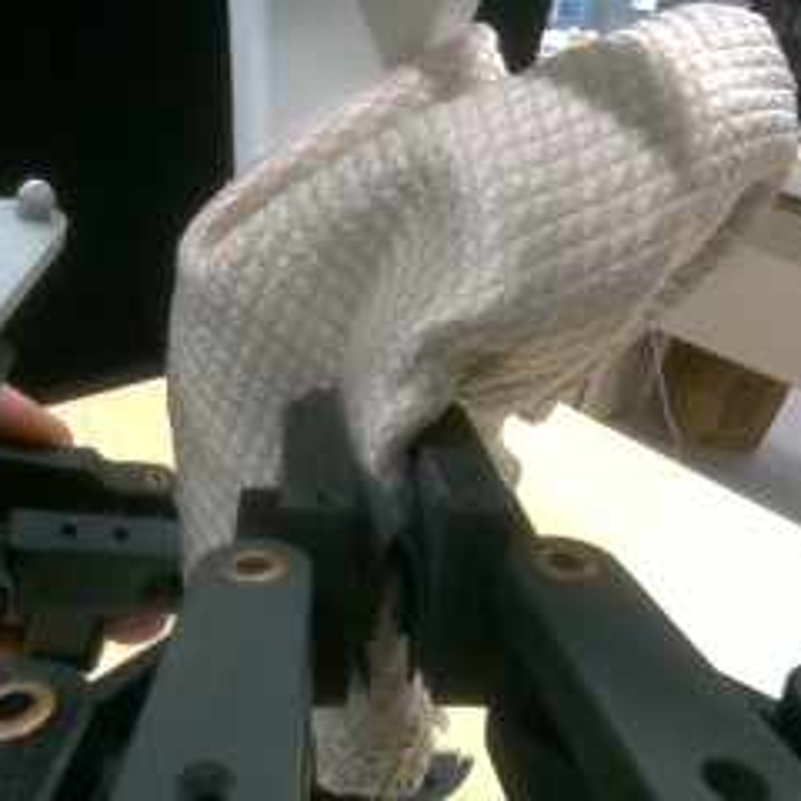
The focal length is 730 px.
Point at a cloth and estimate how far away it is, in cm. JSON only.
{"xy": [465, 251], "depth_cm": 8.3}
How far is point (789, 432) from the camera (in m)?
2.010
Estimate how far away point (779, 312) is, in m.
1.491
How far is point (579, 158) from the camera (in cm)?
8.0
